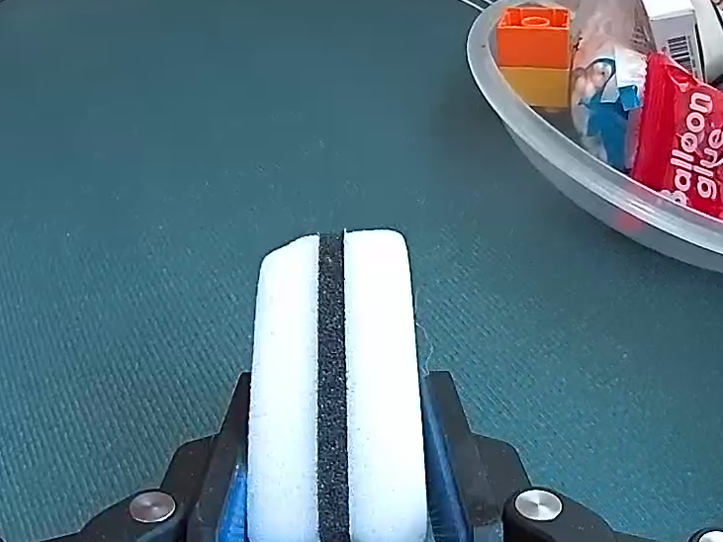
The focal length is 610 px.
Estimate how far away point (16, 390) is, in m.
0.166
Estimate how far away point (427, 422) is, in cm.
10.0
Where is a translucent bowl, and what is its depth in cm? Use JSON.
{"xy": [673, 229], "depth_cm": 17.9}
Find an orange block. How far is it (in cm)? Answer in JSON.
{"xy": [535, 34], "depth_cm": 24.3}
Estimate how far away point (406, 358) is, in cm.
9.9
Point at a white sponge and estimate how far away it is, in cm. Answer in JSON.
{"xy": [337, 502], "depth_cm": 8.4}
